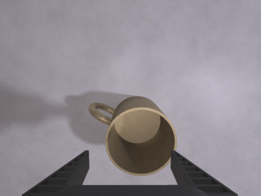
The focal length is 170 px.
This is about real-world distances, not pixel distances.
* **Euclidean the spot at pixel <7, 93>–the spot at pixel <24, 88>:** 0.03 m
* **the mug near <137, 135> z-depth:** 0.30 m
* **range the mug near <137, 135> to the spot at pixel <47, 100>:** 0.17 m
* **distance from camera to the spot at pixel <113, 50>:** 0.28 m
* **distance from camera to the spot at pixel <233, 101>:** 0.29 m
* **range to the spot at pixel <24, 88>:** 0.29 m
